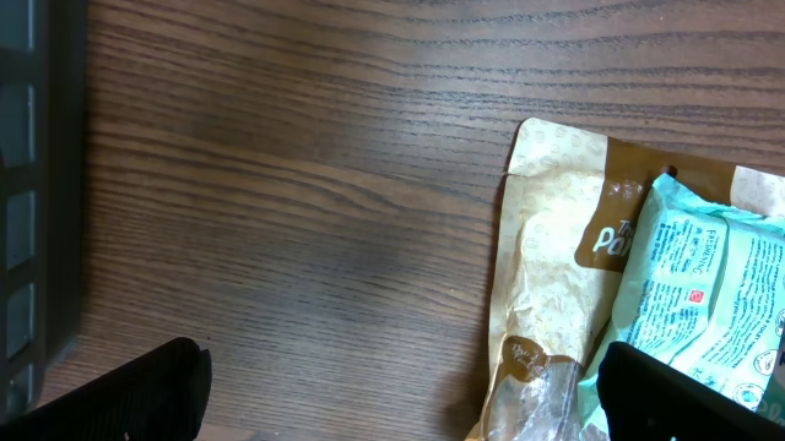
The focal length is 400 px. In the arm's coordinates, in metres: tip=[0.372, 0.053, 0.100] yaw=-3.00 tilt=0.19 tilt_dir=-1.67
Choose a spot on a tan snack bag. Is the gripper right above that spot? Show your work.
Tan snack bag: pixel (582, 175)
Where the gripper would land: (382, 232)
Gap right in the picture: about 0.094 m
Gap up in the picture: about 0.030 m
Picture right, in the arm's axes = (cos(yaw), sin(yaw)) = (cos(-3.00), sin(-3.00)) = (-0.990, -0.141)
Picture up, in the arm's axes = (-sin(yaw), cos(yaw)) = (0.141, -0.990)
Move = gap right * picture right + gap up * picture up = 0.094 * (-0.990, -0.141) + 0.030 * (0.141, -0.990) = (-0.089, -0.043) m
Goal = tip + move = (0.372, 0.053) + (-0.089, -0.043) = (0.283, 0.010) m
Length of the move = sqrt((-0.089)^2 + (-0.043)^2) = 0.099 m
Lined up (within 0.02 m)? 0.099 >= 0.02, so no
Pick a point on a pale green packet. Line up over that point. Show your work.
Pale green packet: pixel (699, 305)
Where the gripper would land: (382, 232)
Gap right in the picture: about 0.140 m
Gap up in the picture: about -0.023 m
Picture right, in the arm's axes = (cos(yaw), sin(yaw)) = (cos(-3.00), sin(-3.00)) = (-0.990, -0.141)
Picture up, in the arm's axes = (-sin(yaw), cos(yaw)) = (0.141, -0.990)
Move = gap right * picture right + gap up * picture up = 0.140 * (-0.990, -0.141) + (-0.023) * (0.141, -0.990) = (-0.142, 0.003) m
Goal = tip + move = (0.372, 0.053) + (-0.142, 0.003) = (0.230, 0.056) m
Length of the move = sqrt((-0.142)^2 + 0.003^2) = 0.142 m
Lined up before moving (within 0.02 m)? 0.142 >= 0.02, so no
